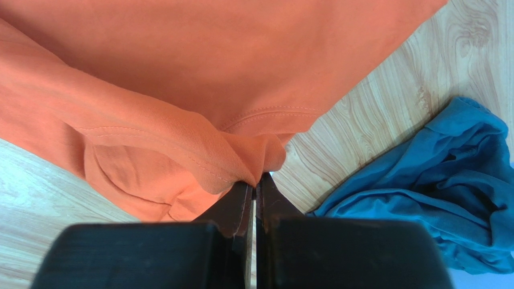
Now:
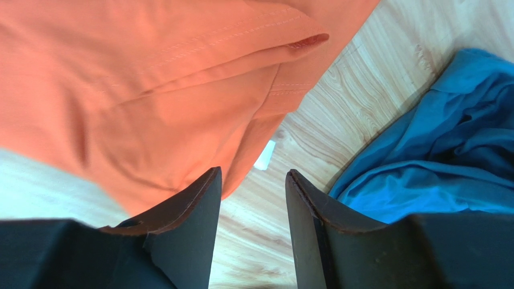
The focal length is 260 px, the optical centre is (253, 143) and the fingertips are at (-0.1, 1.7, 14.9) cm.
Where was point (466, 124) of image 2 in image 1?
[450, 163]
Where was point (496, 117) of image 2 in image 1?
[476, 160]
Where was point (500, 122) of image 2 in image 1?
[479, 165]
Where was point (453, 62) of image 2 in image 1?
[448, 106]
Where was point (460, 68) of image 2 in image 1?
[453, 113]
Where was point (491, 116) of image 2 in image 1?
[472, 159]
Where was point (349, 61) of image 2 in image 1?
[360, 92]
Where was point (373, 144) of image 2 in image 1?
[366, 168]
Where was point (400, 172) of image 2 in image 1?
[388, 198]
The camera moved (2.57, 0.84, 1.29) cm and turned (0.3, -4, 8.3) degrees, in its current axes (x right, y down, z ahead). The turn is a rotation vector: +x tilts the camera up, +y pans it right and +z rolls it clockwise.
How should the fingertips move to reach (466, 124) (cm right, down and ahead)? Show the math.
In image 1: (450, 163)
Lens distortion: small
Without the rotation = (450, 163) rotated by (-0.3, 4, -8.3) degrees = (481, 134)
Parallax in x = 481 - 466 = 15 px
Pixels from centre = 481 - 253 = 228 px
Depth = (focal length * move right - pixels from centre * move ahead) / parallax = (260 * 2.57 - 228 * 1.29) / 15 = (668.2 - 294.12) / 15 = 374.08 / 15 = 24.9 cm
Right of the camera: about 20.7 cm
Down from the camera: about -1.8 cm
Offset = (right, down, depth) - fingertips = (20.7, -1.8, 24.9) - (-0.1, 1.7, 14.9) = (20.8, -3.5, 10.0) cm
Between the fingers? no
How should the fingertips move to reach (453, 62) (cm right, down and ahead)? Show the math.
In image 1: (448, 106)
Lens distortion: small
Without the rotation = (448, 106) rotated by (-0.3, 4, -8.3) degrees = (470, 75)
Parallax in x = 470 - 453 = 17 px
Pixels from centre = 470 - 253 = 217 px
Depth = (focal length * move right - pixels from centre * move ahead) / parallax = (260 * 2.57 - 217 * 1.29) / 17 = (668.2 - 279.93) / 17 = 388.27 / 17 = 22.8 cm
Right of the camera: about 17.8 cm
Down from the camera: about -7.3 cm
Offset = (right, down, depth) - fingertips = (17.8, -7.3, 22.8) - (-0.1, 1.7, 14.9) = (17.9, -9.0, 7.9) cm
Between the fingers? no
